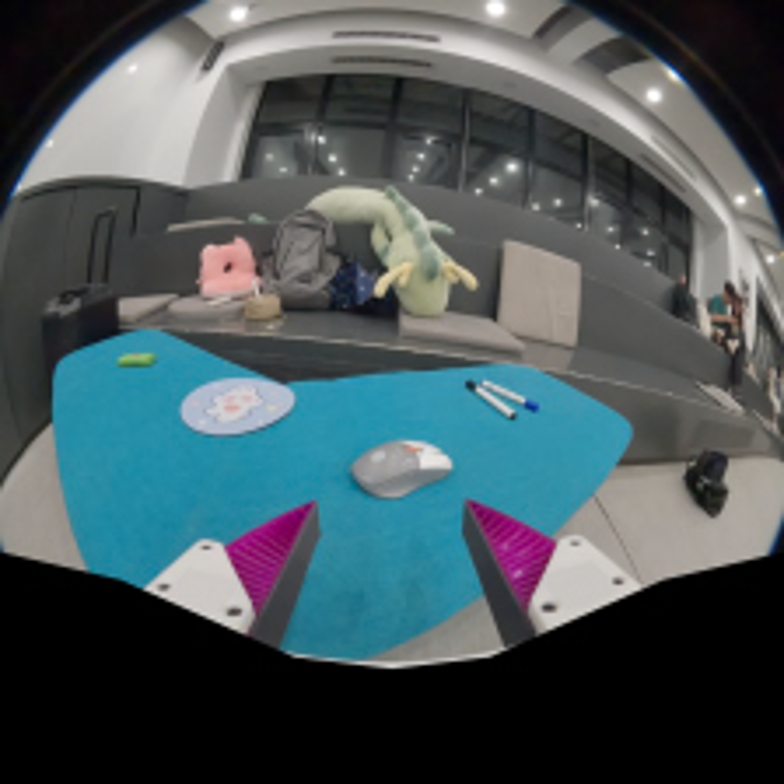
Would the small grey computer mouse near (397, 470) make it through a 1 inch-wide passage? Return a boolean.
Answer:
false
i need the depth for the small grey computer mouse near (397, 470)
Answer:
about 12.8 inches
